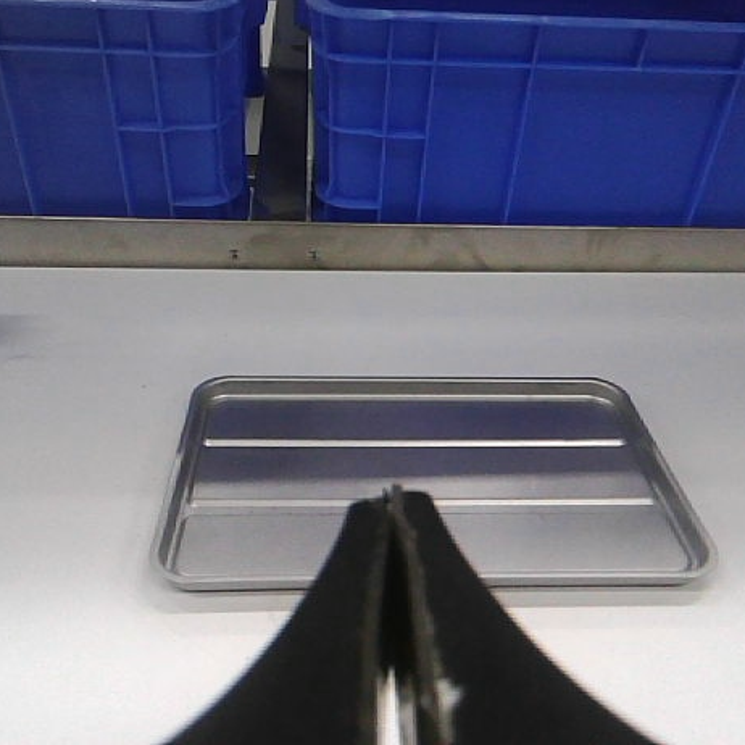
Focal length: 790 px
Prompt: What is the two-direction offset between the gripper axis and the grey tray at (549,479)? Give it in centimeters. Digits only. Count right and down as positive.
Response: (+7.9, +12.8)

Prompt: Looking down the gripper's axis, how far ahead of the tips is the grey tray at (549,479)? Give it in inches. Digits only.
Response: 9.5

